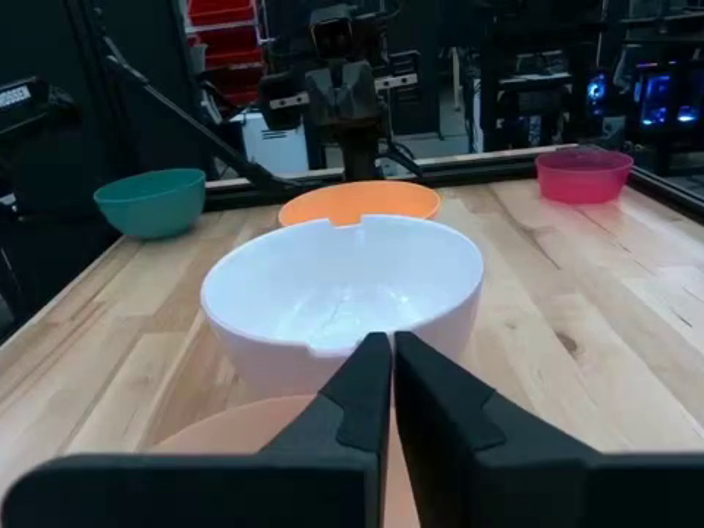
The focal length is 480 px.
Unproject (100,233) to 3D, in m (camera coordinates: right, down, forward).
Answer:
(-0.379, -0.045, 0.704)

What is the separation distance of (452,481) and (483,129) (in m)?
2.75

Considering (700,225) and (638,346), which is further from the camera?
(700,225)

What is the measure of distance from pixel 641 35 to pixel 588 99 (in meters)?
1.08

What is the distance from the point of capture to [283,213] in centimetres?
51.1

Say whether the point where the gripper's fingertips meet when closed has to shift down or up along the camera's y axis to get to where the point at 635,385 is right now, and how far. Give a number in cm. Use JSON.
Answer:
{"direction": "down", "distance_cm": 6.1}

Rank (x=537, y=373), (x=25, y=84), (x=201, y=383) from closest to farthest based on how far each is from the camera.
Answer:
(x=537, y=373) → (x=201, y=383) → (x=25, y=84)

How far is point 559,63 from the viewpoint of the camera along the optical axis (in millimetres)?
2518

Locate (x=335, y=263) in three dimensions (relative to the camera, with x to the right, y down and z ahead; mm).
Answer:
(-14, 0, 383)

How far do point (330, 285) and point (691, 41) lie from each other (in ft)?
9.34

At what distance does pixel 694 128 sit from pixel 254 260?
12.896 ft

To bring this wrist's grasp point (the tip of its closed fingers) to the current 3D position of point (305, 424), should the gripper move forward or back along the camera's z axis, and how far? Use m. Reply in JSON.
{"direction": "back", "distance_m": 0.045}

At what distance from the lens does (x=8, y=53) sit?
3.475ft

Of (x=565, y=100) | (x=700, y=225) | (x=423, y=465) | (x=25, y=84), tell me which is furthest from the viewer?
(x=565, y=100)

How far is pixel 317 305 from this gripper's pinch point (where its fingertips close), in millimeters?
270

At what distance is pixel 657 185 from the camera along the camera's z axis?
2.030 feet

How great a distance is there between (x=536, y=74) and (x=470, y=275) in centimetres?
260.3

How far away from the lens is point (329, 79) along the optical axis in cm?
51.7

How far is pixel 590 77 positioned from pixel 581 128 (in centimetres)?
27.8

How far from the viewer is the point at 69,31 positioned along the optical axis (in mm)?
661

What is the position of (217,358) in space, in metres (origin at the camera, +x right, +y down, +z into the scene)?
(-0.112, 0.079, 0.391)

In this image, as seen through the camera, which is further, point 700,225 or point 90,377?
point 700,225

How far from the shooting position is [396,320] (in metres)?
0.36

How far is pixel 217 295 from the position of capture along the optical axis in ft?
1.00

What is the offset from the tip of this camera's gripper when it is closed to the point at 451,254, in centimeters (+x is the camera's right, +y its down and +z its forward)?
(6.0, -2.6, 22.4)

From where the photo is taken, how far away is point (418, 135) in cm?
466.8
